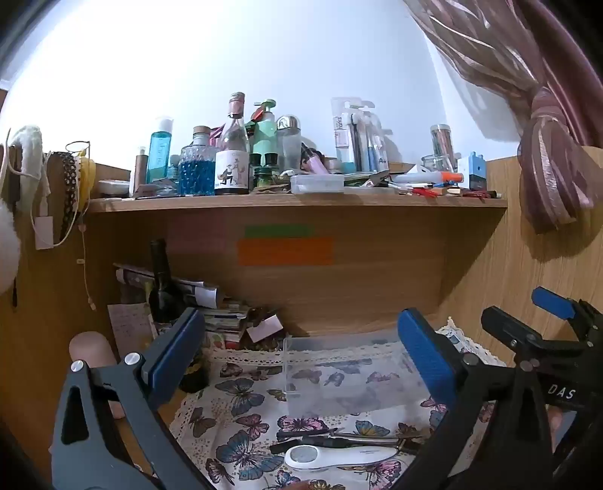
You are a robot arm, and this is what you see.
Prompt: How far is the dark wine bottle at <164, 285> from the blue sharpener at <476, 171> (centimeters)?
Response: Roughly 61.4 cm in a straight line.

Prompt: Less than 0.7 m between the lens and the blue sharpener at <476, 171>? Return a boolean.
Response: True

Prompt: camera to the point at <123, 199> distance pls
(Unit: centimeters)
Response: Estimated at 27.0 cm.

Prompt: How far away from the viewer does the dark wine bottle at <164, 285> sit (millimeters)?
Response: Estimated at 327 mm.

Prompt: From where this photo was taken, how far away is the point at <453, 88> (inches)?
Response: Maybe 17.1 in.

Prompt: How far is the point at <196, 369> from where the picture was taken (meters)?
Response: That's 0.346 m.

